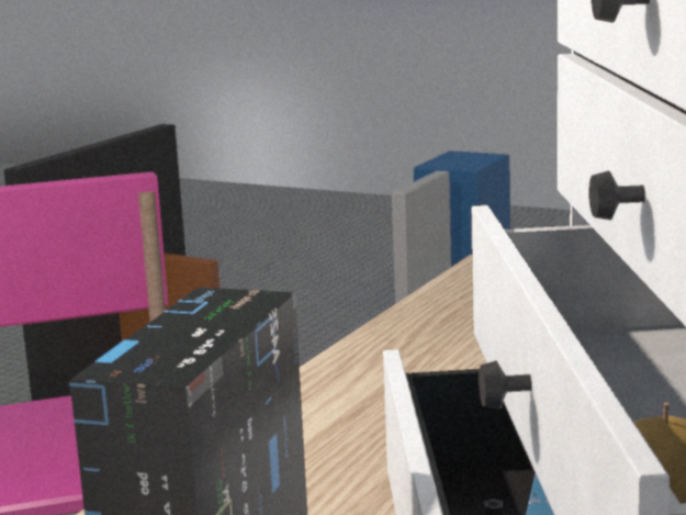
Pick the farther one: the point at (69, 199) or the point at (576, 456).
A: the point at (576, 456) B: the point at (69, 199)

B

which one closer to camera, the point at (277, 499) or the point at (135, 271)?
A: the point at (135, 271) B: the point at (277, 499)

B

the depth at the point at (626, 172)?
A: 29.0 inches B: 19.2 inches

A

